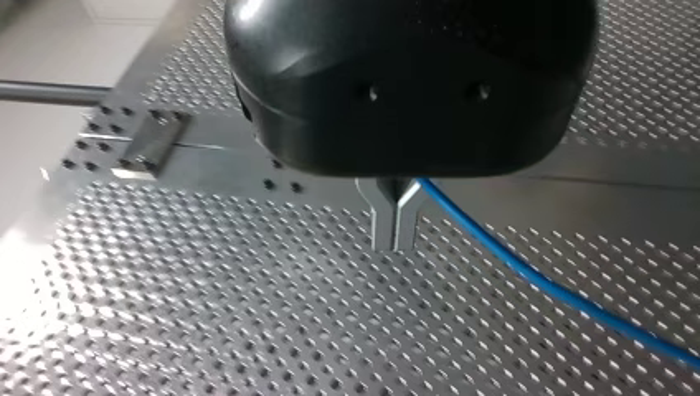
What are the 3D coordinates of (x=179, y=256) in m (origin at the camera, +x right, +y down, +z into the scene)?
(-0.170, 0.041, 0.485)

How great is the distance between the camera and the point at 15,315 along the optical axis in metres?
0.460

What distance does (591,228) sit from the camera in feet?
1.531

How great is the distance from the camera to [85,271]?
19.01 inches

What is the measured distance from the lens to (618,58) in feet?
1.976

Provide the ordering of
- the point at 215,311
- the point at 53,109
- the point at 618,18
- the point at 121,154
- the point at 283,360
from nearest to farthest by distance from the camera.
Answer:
1. the point at 283,360
2. the point at 215,311
3. the point at 121,154
4. the point at 618,18
5. the point at 53,109

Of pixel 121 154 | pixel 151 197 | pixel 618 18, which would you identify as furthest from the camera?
pixel 618 18

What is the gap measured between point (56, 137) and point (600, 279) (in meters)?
1.661

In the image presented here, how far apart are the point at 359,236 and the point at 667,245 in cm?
27.7

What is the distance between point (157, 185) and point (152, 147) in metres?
0.057

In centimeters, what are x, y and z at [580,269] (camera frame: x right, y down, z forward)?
(19.7, 4.9, 44.2)

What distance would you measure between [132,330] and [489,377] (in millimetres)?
305

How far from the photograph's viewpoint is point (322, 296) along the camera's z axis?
0.447 metres

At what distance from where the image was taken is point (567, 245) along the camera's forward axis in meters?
0.461

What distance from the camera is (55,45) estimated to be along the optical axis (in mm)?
1877

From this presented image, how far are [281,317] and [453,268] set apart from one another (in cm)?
16.0

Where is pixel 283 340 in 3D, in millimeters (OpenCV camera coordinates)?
(-62, 108, 426)

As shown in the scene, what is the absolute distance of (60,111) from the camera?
65.43 inches

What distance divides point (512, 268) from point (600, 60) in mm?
319

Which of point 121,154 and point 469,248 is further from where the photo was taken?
point 121,154

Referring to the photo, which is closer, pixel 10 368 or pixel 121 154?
pixel 10 368

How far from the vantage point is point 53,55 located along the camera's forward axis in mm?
1840

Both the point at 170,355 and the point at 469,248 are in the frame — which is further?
the point at 469,248
